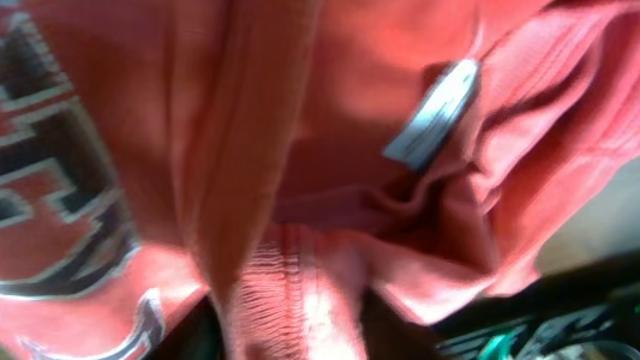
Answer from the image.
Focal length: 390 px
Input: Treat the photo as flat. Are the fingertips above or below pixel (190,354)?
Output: Above
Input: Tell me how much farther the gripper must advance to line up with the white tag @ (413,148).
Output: Approximately 1.1 in
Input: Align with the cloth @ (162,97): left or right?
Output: Left
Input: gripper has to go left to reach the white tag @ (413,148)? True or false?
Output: False
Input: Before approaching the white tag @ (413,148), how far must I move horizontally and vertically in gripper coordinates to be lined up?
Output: Right: 1.3 in, up: 1.2 in
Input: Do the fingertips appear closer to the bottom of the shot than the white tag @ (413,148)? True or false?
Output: True
